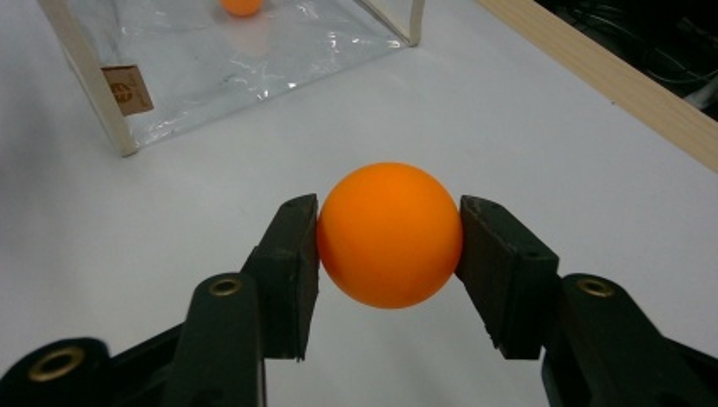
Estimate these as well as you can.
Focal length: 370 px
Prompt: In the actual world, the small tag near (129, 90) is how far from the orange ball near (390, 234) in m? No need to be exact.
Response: 0.21 m

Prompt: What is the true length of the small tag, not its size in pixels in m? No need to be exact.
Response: 0.03 m

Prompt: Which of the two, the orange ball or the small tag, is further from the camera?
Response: The small tag

